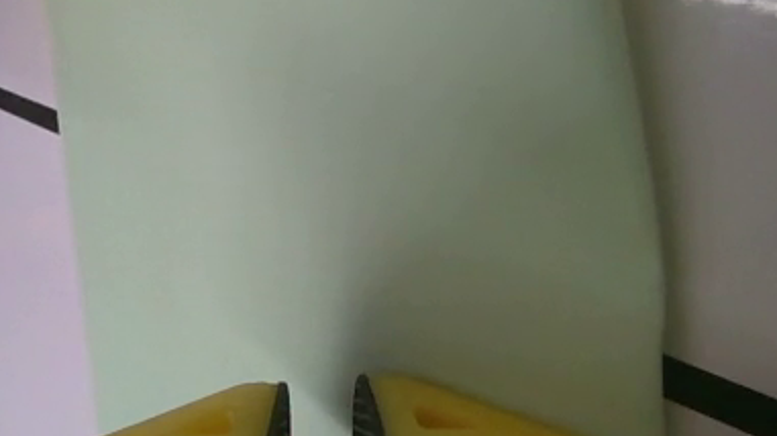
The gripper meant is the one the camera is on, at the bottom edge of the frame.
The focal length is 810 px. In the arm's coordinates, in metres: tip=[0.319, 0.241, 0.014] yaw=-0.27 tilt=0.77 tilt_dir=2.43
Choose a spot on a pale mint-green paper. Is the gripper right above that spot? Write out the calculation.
Pale mint-green paper: pixel (353, 135)
Spot straight below the gripper: (363, 399)
Error right in the picture ≈ 0.001 m
Error up in the picture ≈ 0.034 m
Picture right, in the arm's axes = (cos(yaw), sin(yaw)) = (cos(-0.27), sin(-0.27)) = (0.964, -0.267)
Picture up, in the arm's axes = (-sin(yaw), cos(yaw)) = (0.267, 0.964)
Move = error right × picture right + error up × picture up = 0.001 × (0.964, -0.267) + 0.034 × (0.267, 0.964) = (0.010, 0.033) m
Goal = tip + move = (0.319, 0.241) + (0.010, 0.033) = (0.329, 0.274) m
Distance to move = √(0.010² + 0.033²) = 0.034 m
Lined up (within 0.02 m)? 0.034 ≥ 0.02, so no
